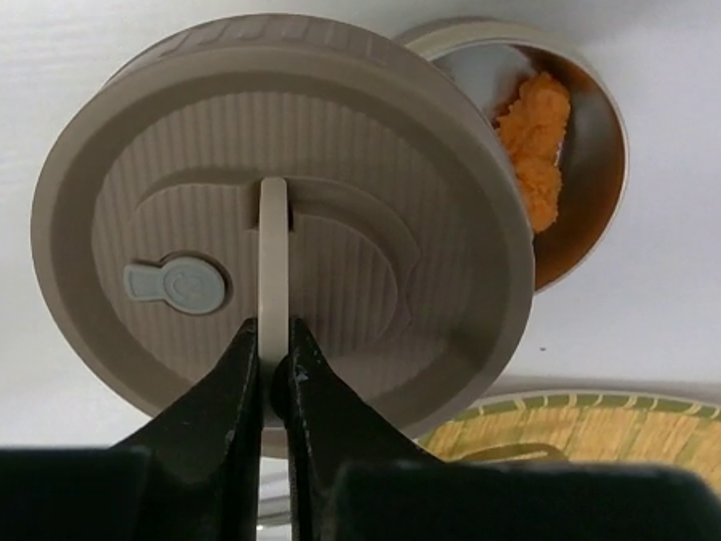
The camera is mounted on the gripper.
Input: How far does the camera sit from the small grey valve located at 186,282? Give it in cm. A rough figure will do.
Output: 14 cm.
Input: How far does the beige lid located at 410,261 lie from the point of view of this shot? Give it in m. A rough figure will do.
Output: It's about 0.14 m away.
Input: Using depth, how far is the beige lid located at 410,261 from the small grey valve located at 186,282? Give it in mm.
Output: Close to 50 mm.
